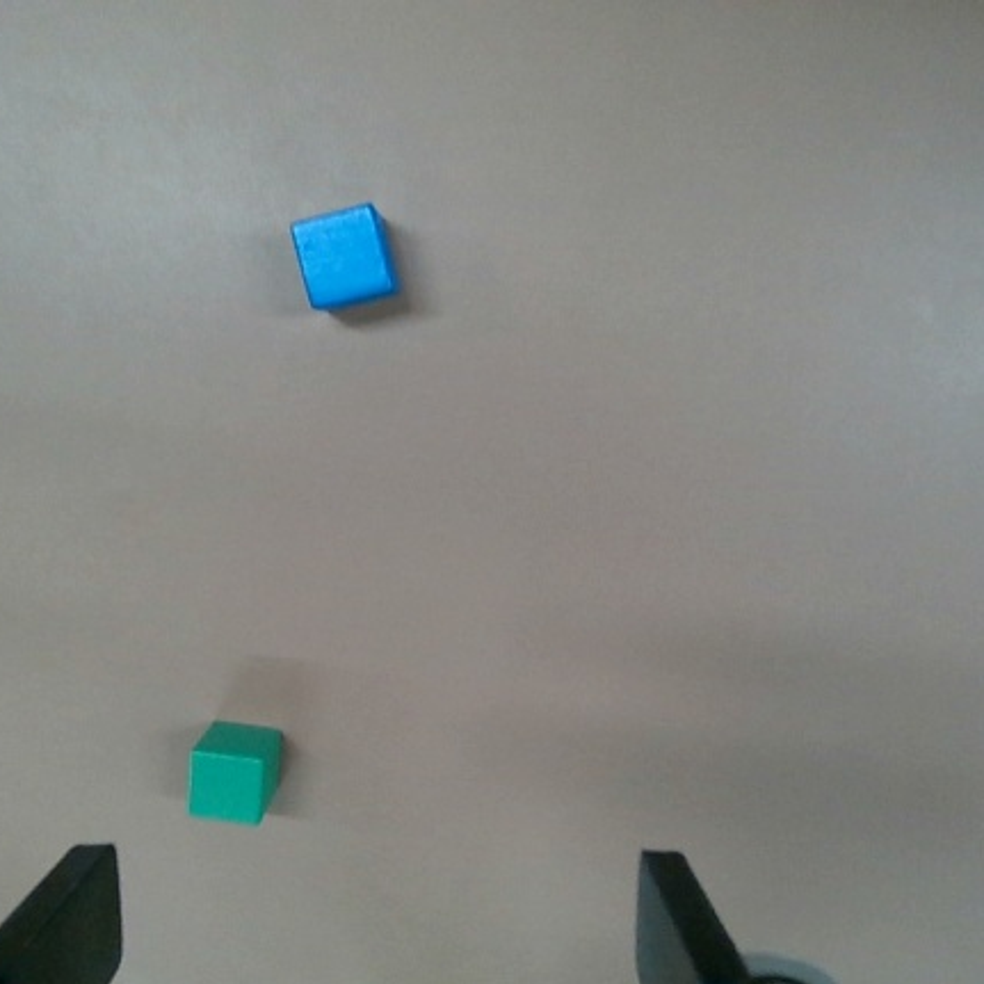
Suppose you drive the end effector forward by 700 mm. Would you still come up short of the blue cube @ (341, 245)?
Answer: Nope
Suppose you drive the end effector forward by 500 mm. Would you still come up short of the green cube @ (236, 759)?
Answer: Nope
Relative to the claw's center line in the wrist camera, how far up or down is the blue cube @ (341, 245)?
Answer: Up by 192 mm
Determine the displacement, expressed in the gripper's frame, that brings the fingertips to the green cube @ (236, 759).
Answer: Left by 117 mm, down by 115 mm, forward by 379 mm
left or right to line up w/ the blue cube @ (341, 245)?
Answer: Left
